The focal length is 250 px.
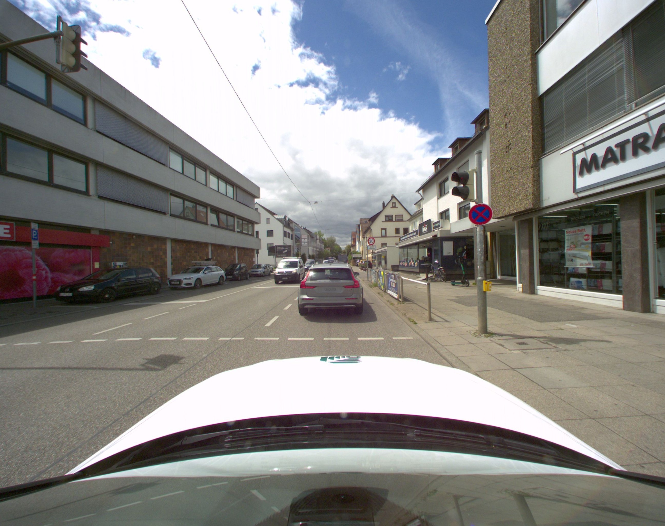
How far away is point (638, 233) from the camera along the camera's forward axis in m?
5.73

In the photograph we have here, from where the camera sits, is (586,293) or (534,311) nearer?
(534,311)

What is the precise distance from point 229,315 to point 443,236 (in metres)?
13.2

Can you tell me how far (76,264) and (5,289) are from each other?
282cm

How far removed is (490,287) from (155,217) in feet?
68.0

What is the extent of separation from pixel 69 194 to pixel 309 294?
1418 cm

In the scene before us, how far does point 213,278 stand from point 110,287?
268 inches

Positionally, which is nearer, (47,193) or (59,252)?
(47,193)

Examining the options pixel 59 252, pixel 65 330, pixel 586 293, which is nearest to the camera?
pixel 65 330

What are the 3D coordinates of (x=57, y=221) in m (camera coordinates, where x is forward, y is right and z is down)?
(11.63, -13.06, -1.86)

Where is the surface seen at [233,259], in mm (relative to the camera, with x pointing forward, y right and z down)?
(28616, -11981, -212)

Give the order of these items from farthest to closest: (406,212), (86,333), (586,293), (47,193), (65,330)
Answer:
1. (406,212)
2. (47,193)
3. (586,293)
4. (65,330)
5. (86,333)

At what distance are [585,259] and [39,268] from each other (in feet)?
69.9

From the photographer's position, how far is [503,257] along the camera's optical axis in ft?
48.4

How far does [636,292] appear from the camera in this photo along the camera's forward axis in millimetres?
5734

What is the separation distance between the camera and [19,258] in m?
10.8

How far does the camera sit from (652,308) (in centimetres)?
561

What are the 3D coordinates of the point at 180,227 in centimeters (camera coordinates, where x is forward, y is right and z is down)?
(1956, -1234, -267)

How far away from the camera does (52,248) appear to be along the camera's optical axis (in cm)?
1191

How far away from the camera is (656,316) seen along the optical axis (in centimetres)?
524

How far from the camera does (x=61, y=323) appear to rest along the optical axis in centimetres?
699

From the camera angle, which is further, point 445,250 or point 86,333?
point 445,250

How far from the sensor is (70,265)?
12.6m
